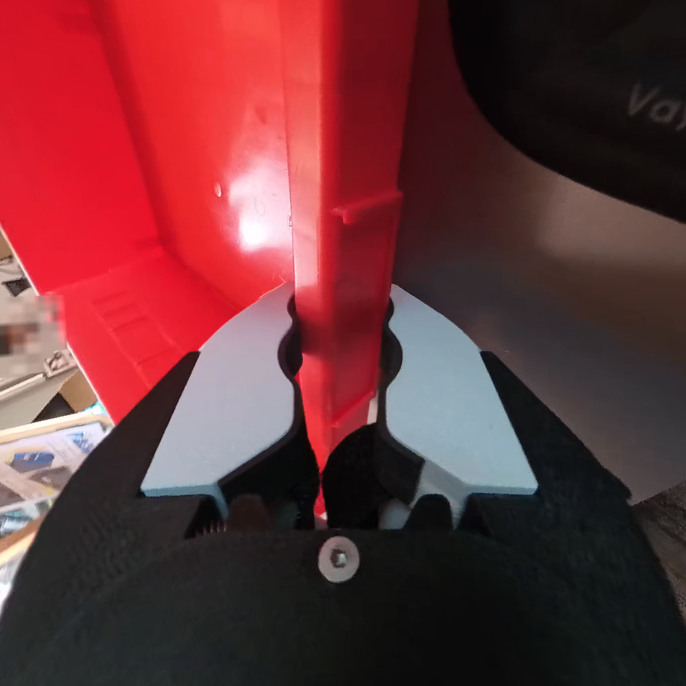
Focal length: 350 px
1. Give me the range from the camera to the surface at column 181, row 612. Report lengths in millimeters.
Roughly 47mm.
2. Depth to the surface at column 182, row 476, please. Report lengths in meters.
0.066m from the camera.
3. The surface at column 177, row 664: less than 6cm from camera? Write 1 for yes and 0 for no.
1
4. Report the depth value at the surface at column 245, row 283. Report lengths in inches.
It's 9.2in away.
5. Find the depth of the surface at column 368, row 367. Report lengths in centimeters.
Somewhere near 12.6cm.
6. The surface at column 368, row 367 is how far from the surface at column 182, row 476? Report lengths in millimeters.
My estimate is 72mm.
